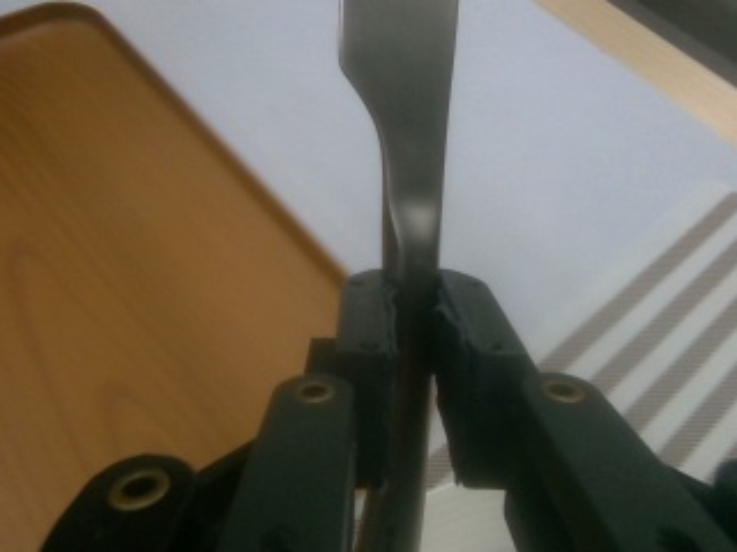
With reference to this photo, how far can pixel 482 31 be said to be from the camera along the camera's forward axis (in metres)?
0.397

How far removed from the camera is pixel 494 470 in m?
0.075

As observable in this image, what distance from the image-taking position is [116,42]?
0.343 meters

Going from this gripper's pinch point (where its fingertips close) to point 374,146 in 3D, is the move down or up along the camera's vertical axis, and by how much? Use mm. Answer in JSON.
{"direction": "up", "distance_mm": 92}

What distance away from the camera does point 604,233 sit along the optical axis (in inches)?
12.34

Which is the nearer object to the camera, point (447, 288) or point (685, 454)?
point (447, 288)

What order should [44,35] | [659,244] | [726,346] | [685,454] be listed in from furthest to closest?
[44,35] > [659,244] > [726,346] > [685,454]

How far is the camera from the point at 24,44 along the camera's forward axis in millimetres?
336

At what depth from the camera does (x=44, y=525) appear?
207 millimetres

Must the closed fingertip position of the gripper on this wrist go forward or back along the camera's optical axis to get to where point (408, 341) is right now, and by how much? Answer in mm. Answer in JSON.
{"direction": "back", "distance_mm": 23}

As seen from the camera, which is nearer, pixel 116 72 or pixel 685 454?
pixel 685 454

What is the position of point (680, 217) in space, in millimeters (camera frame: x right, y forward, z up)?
(203, 326, 38)

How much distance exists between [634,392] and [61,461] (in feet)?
0.922

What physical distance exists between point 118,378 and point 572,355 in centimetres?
23.3

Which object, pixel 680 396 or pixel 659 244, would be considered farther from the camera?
pixel 659 244

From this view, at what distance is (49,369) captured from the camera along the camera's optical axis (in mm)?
237

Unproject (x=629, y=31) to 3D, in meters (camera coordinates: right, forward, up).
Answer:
(0.224, 0.428, 0.211)

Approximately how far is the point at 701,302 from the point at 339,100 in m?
0.262

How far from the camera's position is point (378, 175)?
12.47 inches

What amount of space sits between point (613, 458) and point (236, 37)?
38.7cm

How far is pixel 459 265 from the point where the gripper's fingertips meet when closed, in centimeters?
18.5

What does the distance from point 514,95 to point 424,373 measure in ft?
1.068

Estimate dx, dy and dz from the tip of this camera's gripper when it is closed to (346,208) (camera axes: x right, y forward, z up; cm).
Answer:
(-2.1, 19.0, 4.8)

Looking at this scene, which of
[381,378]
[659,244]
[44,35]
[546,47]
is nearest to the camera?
[381,378]

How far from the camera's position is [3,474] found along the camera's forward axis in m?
0.214

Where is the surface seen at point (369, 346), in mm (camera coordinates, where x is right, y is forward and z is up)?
(0, 70, -10)

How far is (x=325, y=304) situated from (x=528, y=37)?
0.941 feet
